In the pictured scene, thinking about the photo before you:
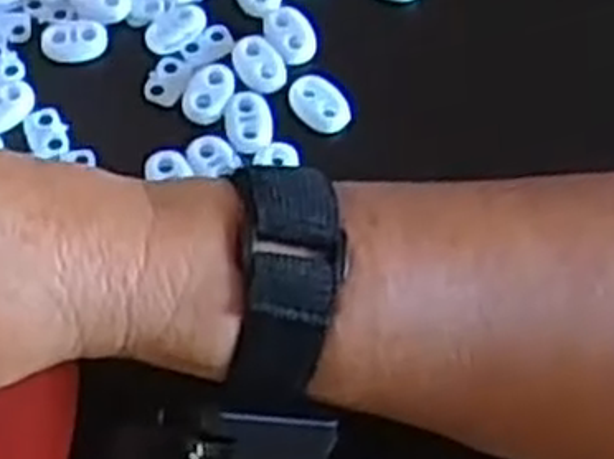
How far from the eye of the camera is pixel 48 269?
24.4 centimetres

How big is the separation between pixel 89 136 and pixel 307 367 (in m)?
0.138

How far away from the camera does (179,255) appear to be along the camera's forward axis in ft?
0.841

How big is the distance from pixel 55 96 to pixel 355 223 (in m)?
0.147

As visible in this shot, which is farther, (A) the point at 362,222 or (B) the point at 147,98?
(B) the point at 147,98

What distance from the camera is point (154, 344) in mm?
260

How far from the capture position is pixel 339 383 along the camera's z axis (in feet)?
0.900

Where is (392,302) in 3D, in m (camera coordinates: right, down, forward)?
(0.020, 0.017, 0.270)

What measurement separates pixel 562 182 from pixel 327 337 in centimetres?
7.6

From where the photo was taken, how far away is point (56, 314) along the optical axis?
246 millimetres

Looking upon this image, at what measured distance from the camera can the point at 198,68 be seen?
382 mm

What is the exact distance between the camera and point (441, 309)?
0.895ft

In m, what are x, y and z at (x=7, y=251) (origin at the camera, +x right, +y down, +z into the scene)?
(-0.065, 0.005, 0.240)

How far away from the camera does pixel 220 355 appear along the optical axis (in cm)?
26.4

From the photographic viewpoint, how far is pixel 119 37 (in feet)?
1.270

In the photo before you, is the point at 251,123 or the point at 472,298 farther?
the point at 251,123

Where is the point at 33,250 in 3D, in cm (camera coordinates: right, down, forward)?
(-6.0, 0.5, 24.3)

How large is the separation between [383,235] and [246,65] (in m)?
0.130

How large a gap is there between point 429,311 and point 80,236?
85mm

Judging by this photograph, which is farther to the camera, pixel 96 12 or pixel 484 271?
pixel 96 12
